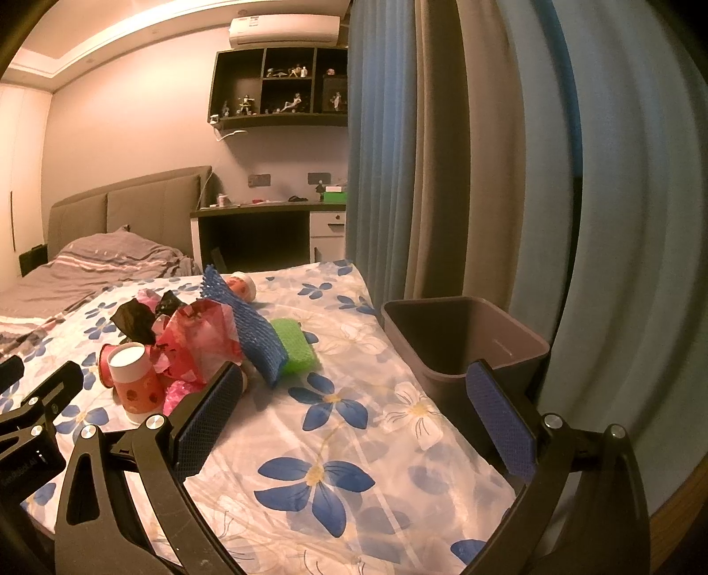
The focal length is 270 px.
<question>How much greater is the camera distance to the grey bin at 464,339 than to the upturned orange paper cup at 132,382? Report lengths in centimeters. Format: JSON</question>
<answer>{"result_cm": 32.4}</answer>
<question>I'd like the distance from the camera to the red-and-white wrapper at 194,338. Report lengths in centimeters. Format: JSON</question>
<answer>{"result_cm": 27.0}</answer>
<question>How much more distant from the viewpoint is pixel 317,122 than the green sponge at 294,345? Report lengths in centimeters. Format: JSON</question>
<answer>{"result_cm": 131.5}</answer>
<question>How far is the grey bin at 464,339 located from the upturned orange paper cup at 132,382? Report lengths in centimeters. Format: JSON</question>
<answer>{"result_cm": 57.9}</answer>
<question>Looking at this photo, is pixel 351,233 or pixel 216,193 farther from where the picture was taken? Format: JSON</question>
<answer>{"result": "pixel 216,193"}</answer>
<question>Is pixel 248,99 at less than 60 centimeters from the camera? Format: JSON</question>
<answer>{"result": false}</answer>
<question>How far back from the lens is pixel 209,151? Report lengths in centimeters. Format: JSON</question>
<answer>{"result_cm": 167.1}</answer>
